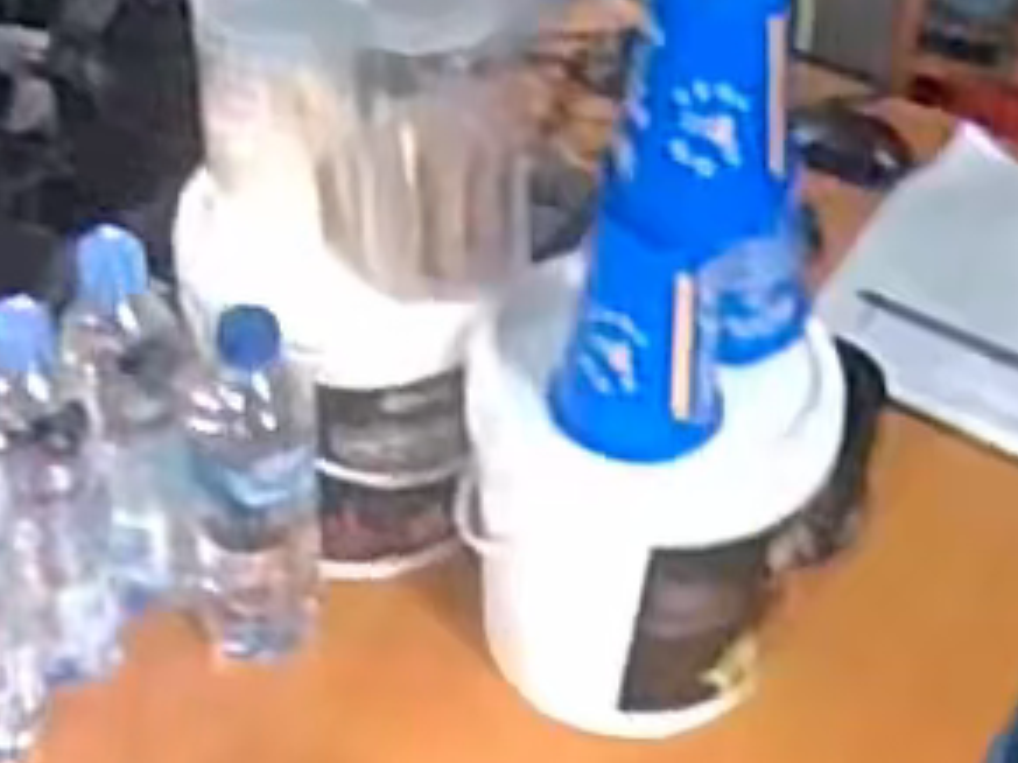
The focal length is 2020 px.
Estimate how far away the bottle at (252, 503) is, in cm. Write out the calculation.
Edge pixels: (241, 304), (264, 661)
Actual size ≈ 20.0 cm
Size in pixels = √((264 - 241)² + (661 - 304)²) = 358 px
Depth = focal length · actual size / size in pixels = 2020 · 20.0 / 358 = 112.8 cm
